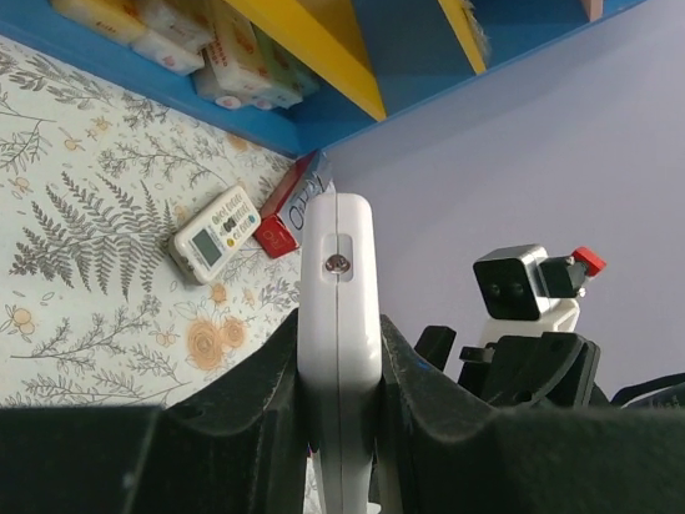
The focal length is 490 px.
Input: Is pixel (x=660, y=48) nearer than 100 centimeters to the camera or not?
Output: yes
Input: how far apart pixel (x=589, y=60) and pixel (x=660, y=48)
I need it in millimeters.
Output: 85 millimeters
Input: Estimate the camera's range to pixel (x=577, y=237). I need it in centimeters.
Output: 67.7 centimeters
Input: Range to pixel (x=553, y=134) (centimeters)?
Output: 69.5 centimeters
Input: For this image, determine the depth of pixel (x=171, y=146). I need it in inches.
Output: 18.3 inches
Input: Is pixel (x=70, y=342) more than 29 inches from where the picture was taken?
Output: no
